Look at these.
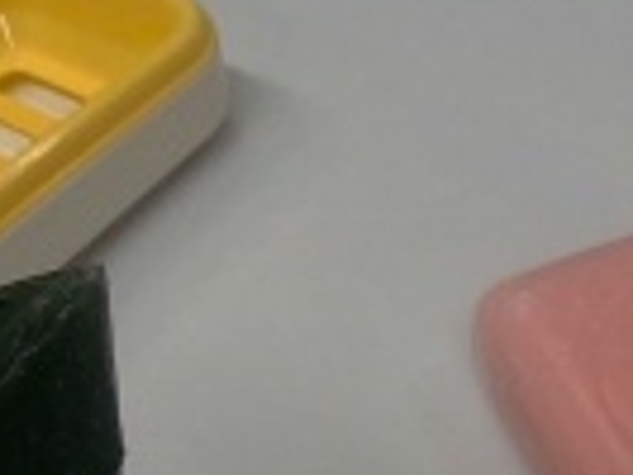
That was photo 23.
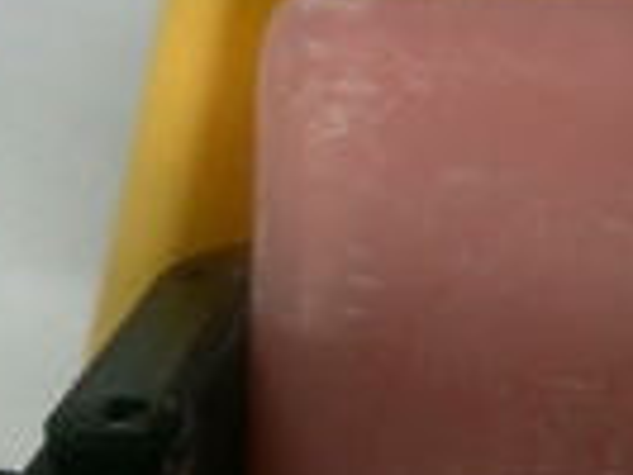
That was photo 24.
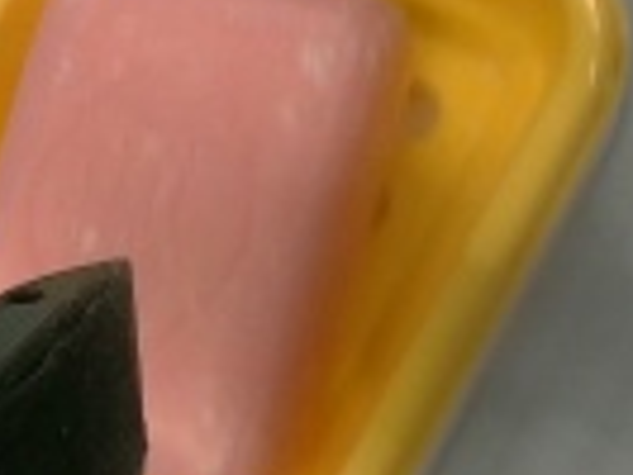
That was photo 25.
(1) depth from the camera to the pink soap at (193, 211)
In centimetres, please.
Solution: 14.5
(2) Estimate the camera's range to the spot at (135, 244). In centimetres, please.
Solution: 14.6
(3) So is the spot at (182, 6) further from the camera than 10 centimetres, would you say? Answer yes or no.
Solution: yes
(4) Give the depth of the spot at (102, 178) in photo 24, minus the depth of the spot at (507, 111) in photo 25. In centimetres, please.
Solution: -3.0
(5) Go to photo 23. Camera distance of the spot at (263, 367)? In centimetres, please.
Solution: 22.8
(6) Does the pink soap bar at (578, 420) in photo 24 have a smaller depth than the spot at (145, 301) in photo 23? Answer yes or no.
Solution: yes
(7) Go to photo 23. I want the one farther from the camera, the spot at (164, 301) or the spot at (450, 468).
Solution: spot at (164, 301)
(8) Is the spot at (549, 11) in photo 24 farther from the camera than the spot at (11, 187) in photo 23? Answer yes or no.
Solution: no
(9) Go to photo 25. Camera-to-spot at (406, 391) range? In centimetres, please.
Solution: 13.9
